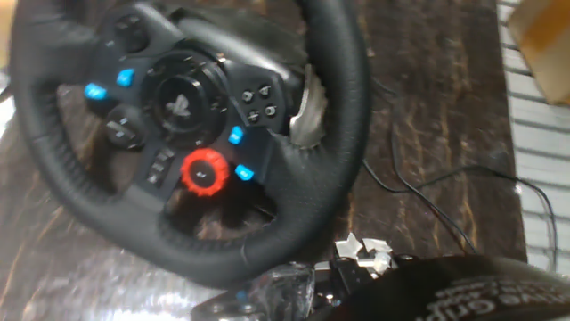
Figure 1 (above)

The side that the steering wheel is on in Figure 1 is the left.
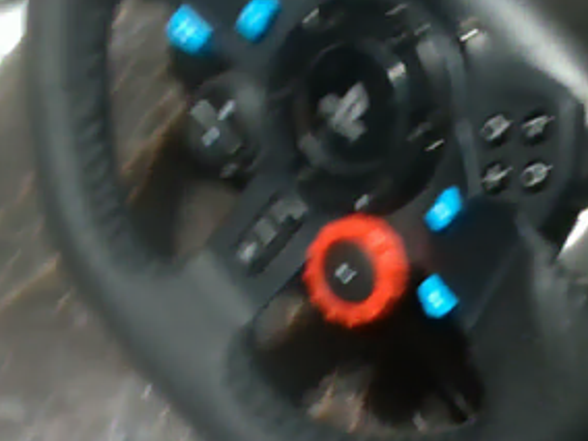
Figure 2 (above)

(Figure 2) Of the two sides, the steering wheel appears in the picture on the right.
